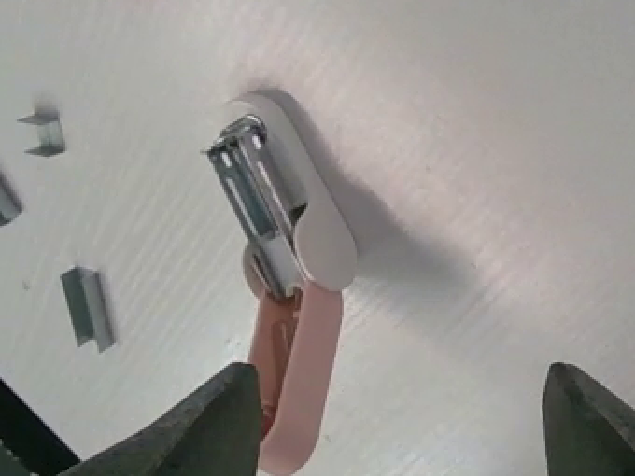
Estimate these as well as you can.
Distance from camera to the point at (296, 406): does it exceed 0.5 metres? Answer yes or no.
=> No
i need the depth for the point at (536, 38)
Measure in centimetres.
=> 20.0
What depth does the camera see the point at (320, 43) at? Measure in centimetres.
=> 23.6
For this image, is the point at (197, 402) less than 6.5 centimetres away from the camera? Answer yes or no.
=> No
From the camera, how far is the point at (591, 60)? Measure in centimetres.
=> 19.5
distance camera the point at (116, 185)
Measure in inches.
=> 12.1
